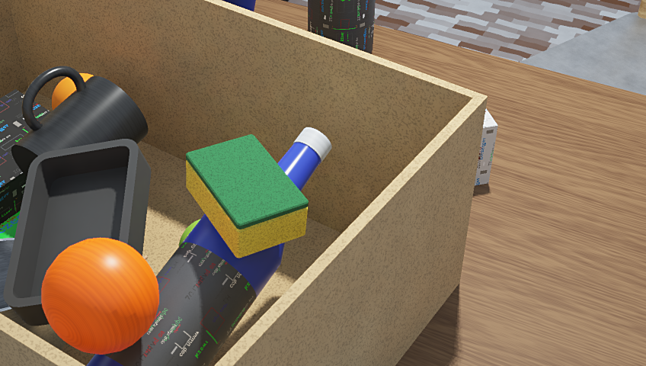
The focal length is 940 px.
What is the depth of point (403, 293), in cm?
78.5
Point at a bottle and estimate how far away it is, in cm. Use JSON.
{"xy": [212, 283], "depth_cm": 73.1}
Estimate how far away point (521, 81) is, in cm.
119.3
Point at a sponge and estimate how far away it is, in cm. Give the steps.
Pixel: (246, 195)
Edges: (212, 145), (282, 243)
Apparent size = sqrt((282 - 212)**2 + (243 - 145)**2) = 120 px
Actual size ~ 10.0 cm
Distance = focal length * actual size / apparent size = 940 * 10.0 / 120 = 78.3 cm
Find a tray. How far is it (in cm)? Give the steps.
Pixel: (75, 213)
Edges: (18, 220), (143, 244)
Apparent size = sqrt((143 - 18)**2 + (244 - 220)**2) = 127 px
Actual size ~ 10.9 cm
Distance = focal length * actual size / apparent size = 940 * 10.9 / 127 = 80.7 cm
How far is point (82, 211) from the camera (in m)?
0.811
